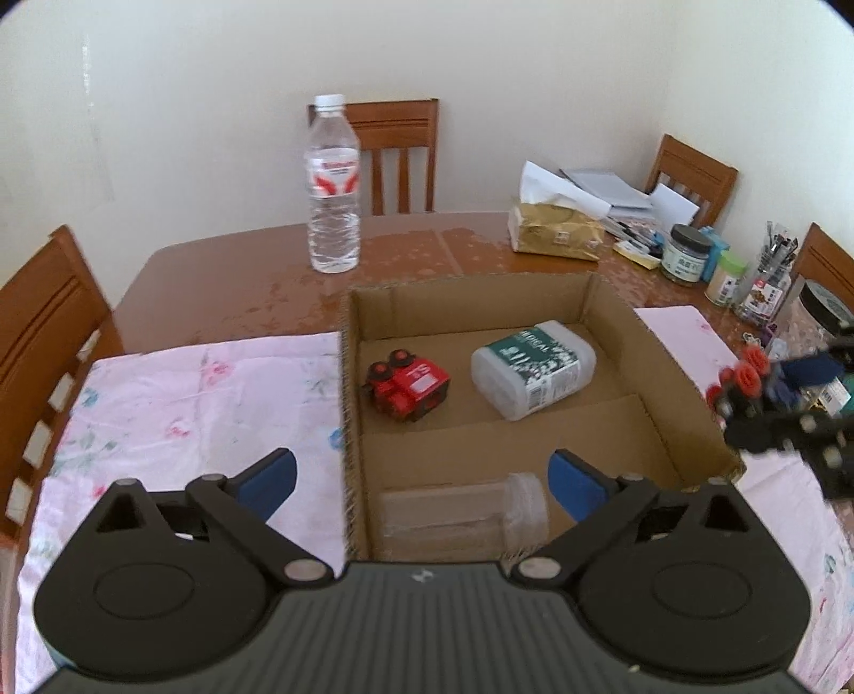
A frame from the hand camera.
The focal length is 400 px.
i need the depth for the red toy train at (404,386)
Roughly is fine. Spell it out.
Eleven inches
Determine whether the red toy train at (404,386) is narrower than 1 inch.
No
